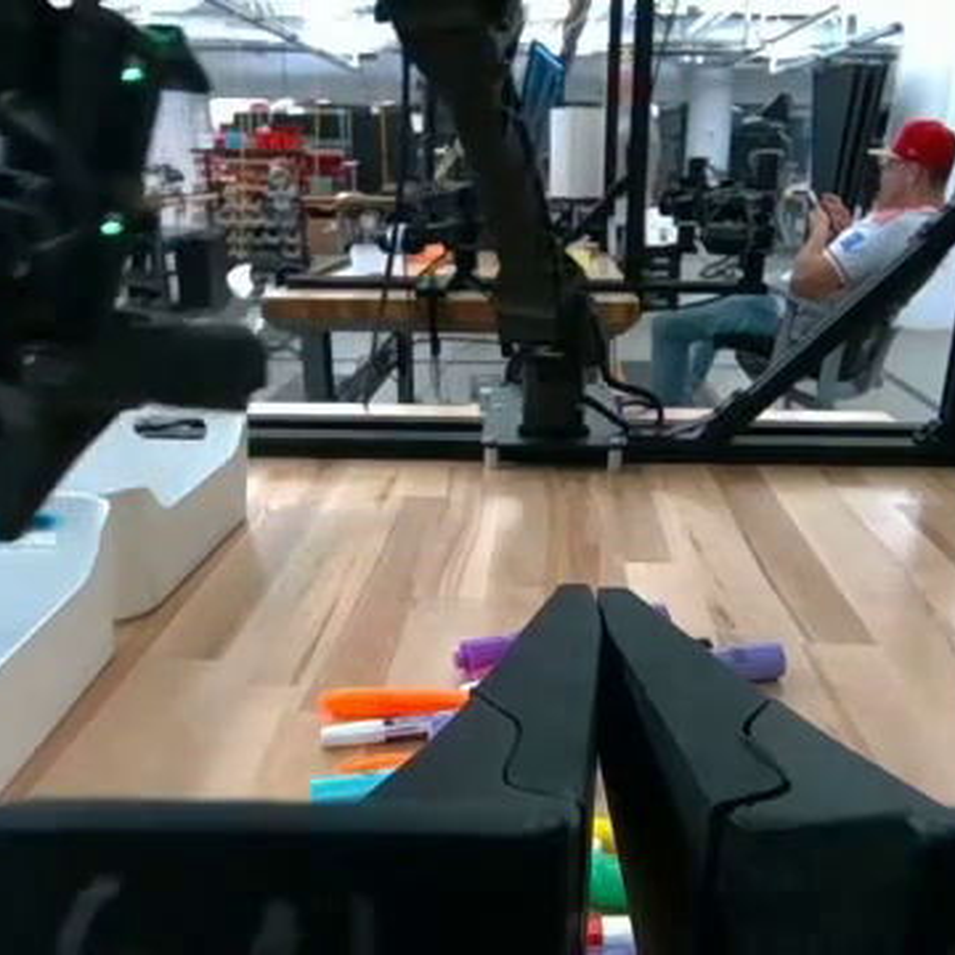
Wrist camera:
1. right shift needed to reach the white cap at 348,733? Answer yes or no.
No
